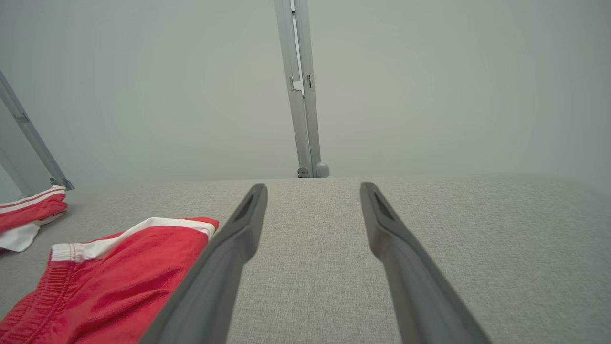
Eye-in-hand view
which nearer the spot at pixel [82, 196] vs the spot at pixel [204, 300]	the spot at pixel [204, 300]
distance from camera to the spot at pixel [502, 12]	48.0cm
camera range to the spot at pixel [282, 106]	64.9cm
